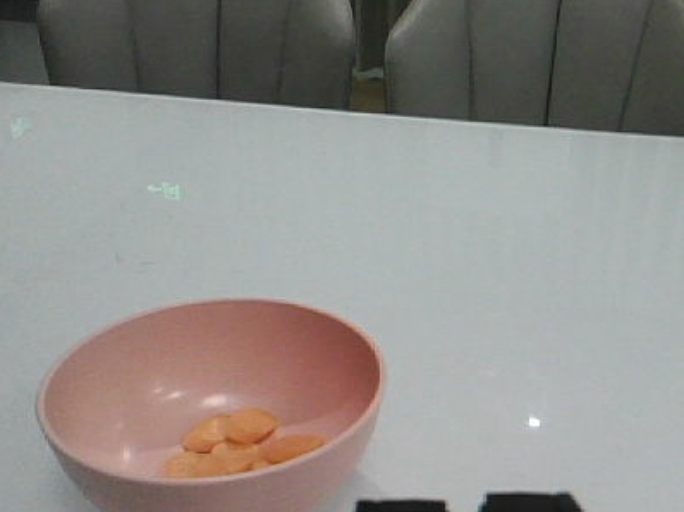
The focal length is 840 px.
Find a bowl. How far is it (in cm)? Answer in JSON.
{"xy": [119, 401], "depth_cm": 37.0}
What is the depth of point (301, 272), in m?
0.561
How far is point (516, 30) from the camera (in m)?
1.276
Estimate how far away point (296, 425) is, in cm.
39.4
